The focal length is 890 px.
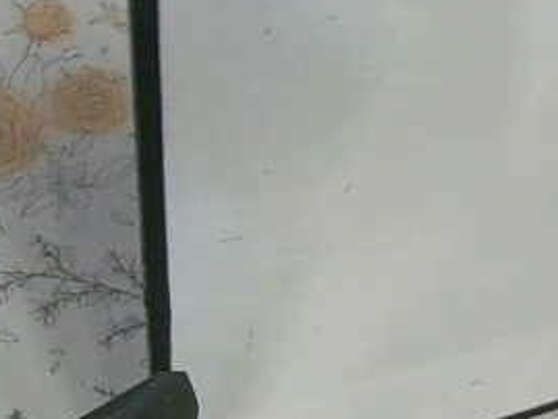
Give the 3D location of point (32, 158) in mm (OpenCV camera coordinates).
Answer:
(-92, -19, 372)

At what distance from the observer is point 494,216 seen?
280 mm

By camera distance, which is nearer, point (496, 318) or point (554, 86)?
point (554, 86)

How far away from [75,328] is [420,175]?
15.8cm

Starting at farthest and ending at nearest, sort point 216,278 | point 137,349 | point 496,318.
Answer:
point 137,349 → point 496,318 → point 216,278

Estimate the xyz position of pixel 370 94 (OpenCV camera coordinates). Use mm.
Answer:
(25, -30, 236)

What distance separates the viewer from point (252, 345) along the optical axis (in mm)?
274

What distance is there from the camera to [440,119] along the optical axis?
0.249m

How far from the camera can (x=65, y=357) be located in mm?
347

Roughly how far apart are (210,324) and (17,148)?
0.145 m

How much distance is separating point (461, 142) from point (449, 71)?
2.5 centimetres

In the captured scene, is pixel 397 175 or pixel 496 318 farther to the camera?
pixel 496 318

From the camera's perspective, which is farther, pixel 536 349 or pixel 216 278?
pixel 536 349

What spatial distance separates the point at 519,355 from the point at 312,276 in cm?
11.0

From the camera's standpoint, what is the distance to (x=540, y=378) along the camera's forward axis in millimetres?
346

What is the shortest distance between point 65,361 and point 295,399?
96mm

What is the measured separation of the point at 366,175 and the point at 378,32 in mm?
43

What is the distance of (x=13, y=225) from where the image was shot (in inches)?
14.19

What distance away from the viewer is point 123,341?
35.4 cm

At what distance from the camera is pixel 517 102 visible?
0.254 metres

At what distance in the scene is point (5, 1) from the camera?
394 mm

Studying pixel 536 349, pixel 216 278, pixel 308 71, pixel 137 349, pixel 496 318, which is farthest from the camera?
pixel 137 349

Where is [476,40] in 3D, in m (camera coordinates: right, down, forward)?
(0.053, -0.045, 0.237)
